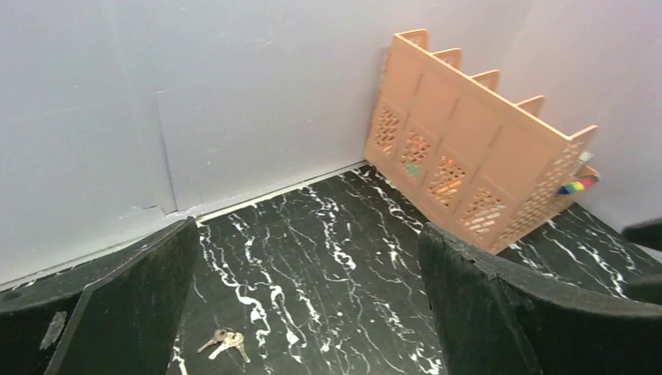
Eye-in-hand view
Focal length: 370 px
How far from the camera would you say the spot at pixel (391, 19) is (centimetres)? It's about 63.4 cm away.
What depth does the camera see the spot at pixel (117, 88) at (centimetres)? The depth is 45.1 cm.
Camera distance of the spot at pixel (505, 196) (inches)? It's 22.3 in away.
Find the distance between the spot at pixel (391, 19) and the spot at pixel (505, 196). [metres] Straight line: 0.345 m.
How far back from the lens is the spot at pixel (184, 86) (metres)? It's 0.501 m away.
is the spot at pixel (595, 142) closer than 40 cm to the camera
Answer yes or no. no
